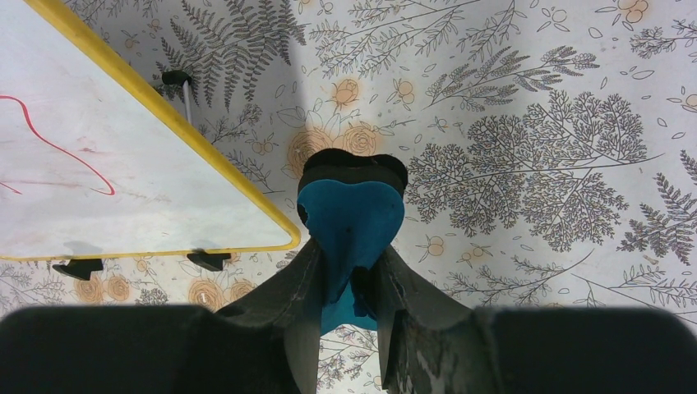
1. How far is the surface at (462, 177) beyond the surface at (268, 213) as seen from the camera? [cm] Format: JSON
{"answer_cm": 3.7}
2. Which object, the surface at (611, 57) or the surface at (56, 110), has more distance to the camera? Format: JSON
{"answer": "surface at (611, 57)"}
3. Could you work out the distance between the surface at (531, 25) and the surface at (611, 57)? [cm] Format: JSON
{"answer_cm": 5.3}
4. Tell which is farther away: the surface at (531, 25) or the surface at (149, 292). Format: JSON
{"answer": "surface at (149, 292)"}
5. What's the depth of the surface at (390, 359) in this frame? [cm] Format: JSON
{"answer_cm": 9.1}
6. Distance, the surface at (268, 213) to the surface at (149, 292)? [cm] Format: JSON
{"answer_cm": 21.6}
